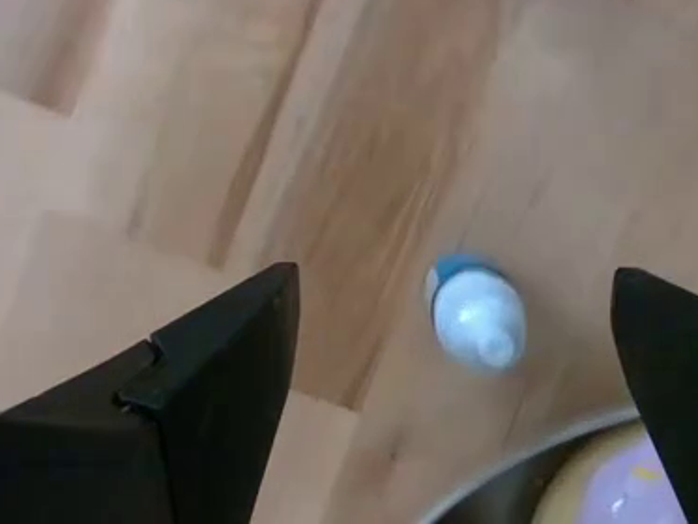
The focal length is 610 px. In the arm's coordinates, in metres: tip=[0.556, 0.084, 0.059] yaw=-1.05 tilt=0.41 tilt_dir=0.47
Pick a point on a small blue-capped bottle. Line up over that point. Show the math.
Small blue-capped bottle: pixel (476, 307)
Spot straight below the gripper: (468, 297)
Error right in the image: about 0.001 m
Error up in the image: about -0.002 m
Image right, in the arm's axes = (cos(yaw), sin(yaw)) = (cos(-1.05), sin(-1.05)) = (0.498, -0.867)
Image up, in the arm's axes = (-sin(yaw), cos(yaw)) = (0.867, 0.498)
Move = error right * image right + error up * image up = 0.001 * (0.498, -0.867) + (-0.002) * (0.867, 0.498) = (-0.001, -0.002) m
Goal = tip + move = (0.556, 0.084) + (-0.001, -0.002) = (0.555, 0.082) m
Length of the move = sqrt((-0.001)^2 + (-0.002)^2) = 0.002 m
Lined up to begin with (within 0.02 m)? 0.002 < 0.02, so yes
